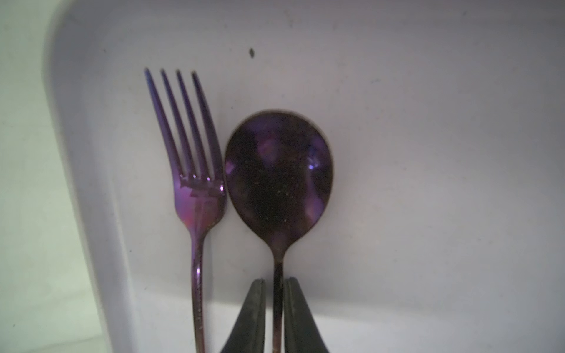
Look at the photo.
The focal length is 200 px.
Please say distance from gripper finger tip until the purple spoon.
That's about 5.4 cm.

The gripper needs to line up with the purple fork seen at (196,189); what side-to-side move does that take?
It comes to 3.6 cm to the left.

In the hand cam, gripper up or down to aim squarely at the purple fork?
Move up in the image.

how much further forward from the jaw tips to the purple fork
It's 1.1 cm.

